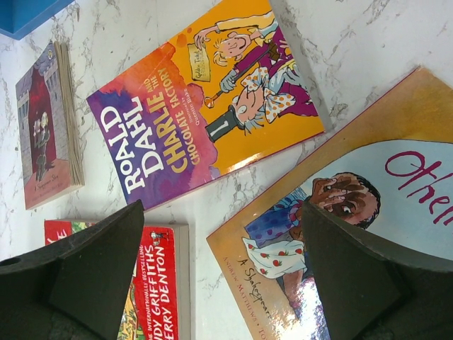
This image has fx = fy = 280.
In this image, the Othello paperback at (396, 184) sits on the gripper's right.
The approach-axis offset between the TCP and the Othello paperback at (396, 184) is 2.2 cm.
